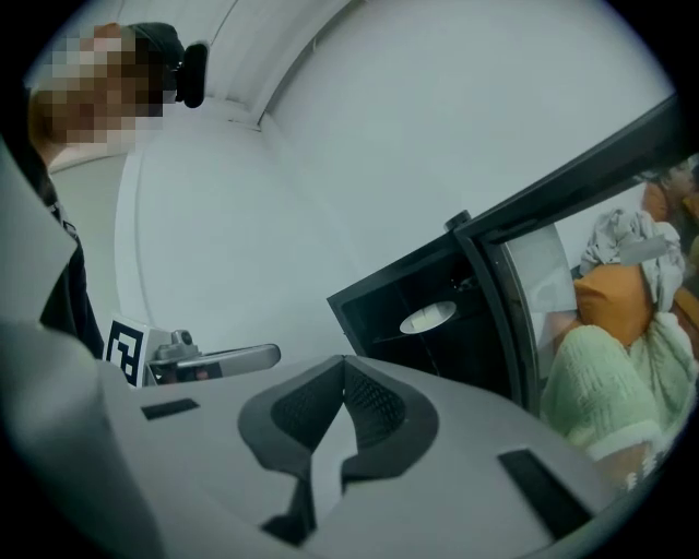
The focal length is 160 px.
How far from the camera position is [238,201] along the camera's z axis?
0.729m

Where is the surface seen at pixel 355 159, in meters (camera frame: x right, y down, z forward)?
(0.028, -0.618, 0.762)

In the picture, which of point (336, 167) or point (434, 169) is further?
point (336, 167)

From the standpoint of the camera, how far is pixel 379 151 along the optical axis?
0.682m

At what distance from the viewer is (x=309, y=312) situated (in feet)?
2.585

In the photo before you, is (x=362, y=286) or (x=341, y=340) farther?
(x=341, y=340)

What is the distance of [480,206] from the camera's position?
1.721 ft

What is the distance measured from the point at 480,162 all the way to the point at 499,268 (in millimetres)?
613

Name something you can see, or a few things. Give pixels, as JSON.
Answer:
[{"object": "plate", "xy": [428, 319]}]

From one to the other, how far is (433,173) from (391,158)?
8.22 inches

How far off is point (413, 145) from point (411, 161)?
72 mm

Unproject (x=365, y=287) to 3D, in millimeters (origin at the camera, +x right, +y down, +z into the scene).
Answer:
(35, 24, 377)

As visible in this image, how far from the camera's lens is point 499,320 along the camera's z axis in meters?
0.174

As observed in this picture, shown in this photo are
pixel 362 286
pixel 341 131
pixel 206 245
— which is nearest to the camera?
pixel 362 286

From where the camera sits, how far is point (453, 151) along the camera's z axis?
0.507 meters

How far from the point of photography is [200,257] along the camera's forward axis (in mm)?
518

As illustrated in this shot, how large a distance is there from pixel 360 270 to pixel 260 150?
3.906 ft

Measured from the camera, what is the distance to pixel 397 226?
754mm
